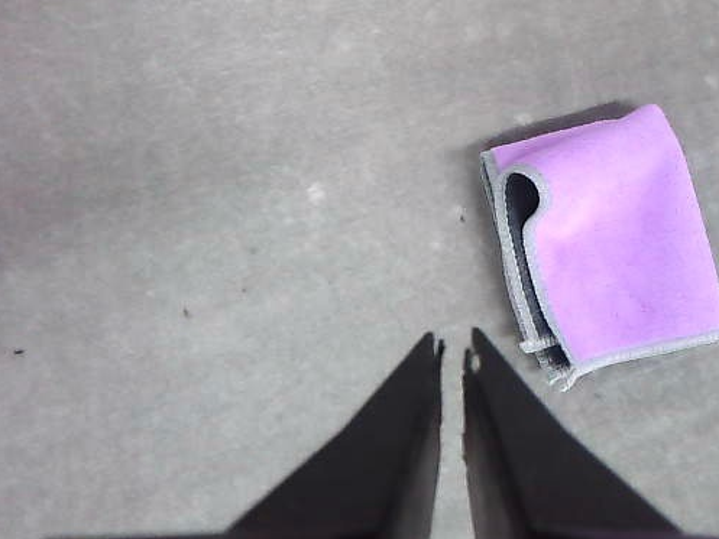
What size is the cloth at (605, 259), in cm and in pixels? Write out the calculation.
True size ~ 13.3 cm
Edge pixels: (569, 129), (633, 359)
Apparent size = sqrt((633 - 569)**2 + (359 - 129)**2) = 239 px
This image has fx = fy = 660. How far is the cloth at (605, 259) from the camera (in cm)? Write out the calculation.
Depth = focal length * true size / apparent size = 660 * 13.3 / 239 = 36.7 cm
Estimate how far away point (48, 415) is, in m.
0.30
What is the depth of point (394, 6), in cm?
37.8
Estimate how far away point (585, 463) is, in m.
0.08
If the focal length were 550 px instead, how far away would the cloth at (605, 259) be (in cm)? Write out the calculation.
Depth = focal length * true size / apparent size = 550 * 13.3 / 239 = 30.6 cm
